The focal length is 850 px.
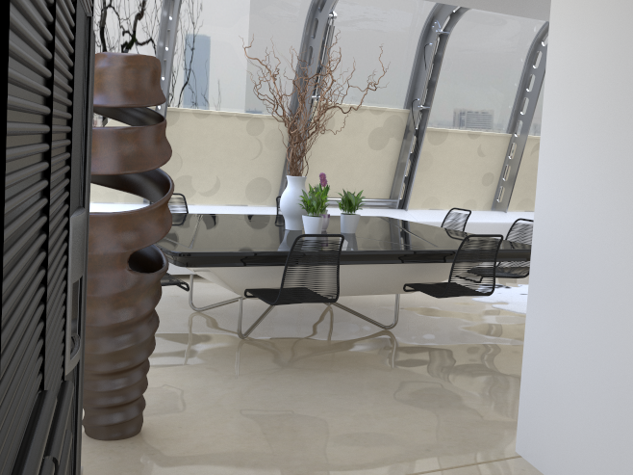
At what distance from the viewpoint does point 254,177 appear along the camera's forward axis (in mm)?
9445

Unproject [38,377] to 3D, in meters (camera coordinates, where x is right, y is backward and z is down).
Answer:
(-0.48, -1.51, 0.24)

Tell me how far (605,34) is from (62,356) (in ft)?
8.48

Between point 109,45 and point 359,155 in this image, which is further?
point 359,155

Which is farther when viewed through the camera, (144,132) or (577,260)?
(144,132)

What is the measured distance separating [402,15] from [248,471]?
6680mm

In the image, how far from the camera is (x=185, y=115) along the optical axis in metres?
8.81

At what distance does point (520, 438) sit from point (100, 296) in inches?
84.2

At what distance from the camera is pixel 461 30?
387 inches

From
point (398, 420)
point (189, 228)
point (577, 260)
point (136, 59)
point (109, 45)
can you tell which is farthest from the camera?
point (109, 45)

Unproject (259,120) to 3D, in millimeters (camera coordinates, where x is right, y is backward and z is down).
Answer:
(-611, -9184, -1251)

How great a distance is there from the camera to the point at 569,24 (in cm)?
383

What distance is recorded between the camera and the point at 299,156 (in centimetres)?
687

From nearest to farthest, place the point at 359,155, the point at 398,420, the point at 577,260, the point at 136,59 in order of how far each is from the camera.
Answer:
the point at 577,260 → the point at 136,59 → the point at 398,420 → the point at 359,155

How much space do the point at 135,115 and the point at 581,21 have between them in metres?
2.18

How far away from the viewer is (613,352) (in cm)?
341

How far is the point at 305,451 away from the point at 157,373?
1542 mm

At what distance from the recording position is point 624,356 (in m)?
3.33

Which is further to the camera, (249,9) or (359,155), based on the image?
(359,155)

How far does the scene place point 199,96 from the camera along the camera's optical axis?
8864 mm

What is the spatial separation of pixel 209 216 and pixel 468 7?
3.31 m

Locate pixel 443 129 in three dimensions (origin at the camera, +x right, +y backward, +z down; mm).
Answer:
(1532, -10234, -1305)

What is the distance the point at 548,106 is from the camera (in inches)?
157
